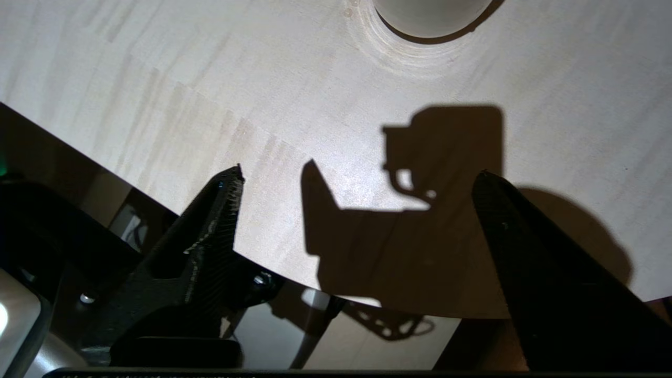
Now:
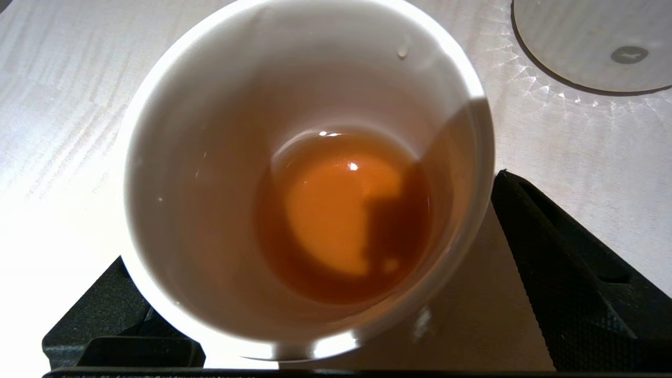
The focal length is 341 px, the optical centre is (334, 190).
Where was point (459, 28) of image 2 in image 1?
out of view
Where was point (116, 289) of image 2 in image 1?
on the gripper
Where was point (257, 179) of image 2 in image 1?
out of view
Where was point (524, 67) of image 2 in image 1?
out of view
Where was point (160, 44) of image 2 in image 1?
out of view
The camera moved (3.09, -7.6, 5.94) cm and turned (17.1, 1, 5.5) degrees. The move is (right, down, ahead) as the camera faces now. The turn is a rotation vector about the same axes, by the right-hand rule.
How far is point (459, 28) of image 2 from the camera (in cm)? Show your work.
Same point in image 1: out of view, so can't triangulate
Estimated depth ~ 16.6 cm
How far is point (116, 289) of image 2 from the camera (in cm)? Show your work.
Same point in image 1: it moves with the camera, so can't triangulate
Estimated depth ~ 7.1 cm
